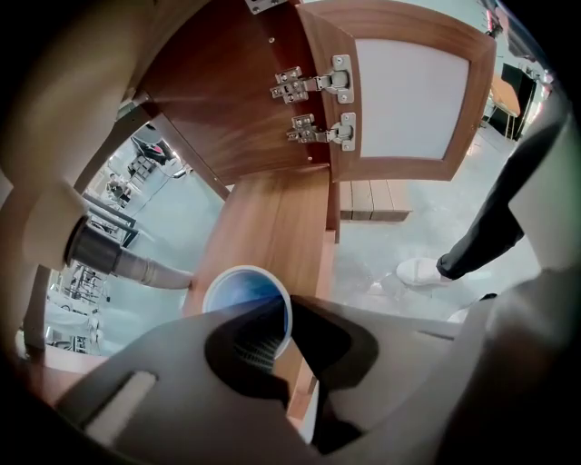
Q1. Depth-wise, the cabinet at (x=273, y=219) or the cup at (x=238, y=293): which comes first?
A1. cup

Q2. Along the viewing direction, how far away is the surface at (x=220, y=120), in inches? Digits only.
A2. 7.8

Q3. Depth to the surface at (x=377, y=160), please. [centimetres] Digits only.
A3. 20.0

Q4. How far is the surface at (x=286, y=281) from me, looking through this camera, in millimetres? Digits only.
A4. 165

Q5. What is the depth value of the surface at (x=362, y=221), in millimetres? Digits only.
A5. 597

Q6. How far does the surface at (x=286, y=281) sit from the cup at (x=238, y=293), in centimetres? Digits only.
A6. 6.5

